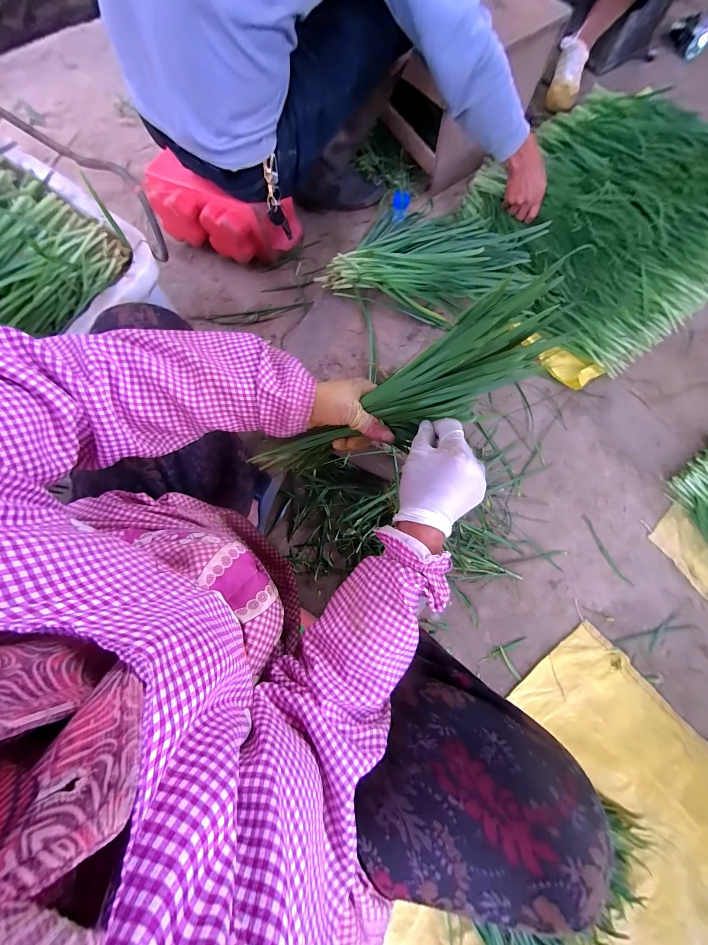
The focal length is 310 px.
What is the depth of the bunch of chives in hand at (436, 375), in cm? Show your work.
Opposite edges: (269, 467), (575, 252)
Physical span: about 41.5 cm
Span in pixels = sqrt((575 - 269)^2 + (467 - 252)^2) = 374 px
Distance from the camera = focal length * physical span / span in pixels = 310 * 41.5 / 374 = 34.4 cm
